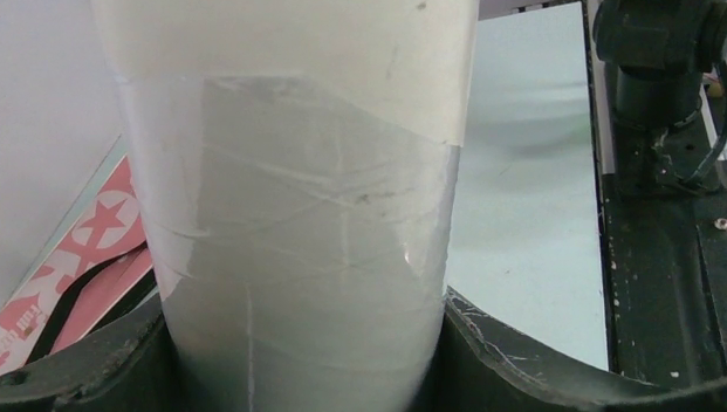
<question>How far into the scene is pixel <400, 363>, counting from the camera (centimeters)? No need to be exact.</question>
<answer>Around 9 centimeters.</answer>
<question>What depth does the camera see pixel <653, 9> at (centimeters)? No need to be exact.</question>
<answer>Around 38 centimeters.</answer>
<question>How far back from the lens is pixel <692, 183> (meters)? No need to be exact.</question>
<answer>Around 0.42 meters.</answer>
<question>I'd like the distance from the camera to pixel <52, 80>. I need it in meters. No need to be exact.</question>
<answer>Around 0.74 meters.</answer>
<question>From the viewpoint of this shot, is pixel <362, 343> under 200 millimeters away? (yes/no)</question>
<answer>Yes.</answer>
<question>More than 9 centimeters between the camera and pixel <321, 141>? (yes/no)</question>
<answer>No.</answer>
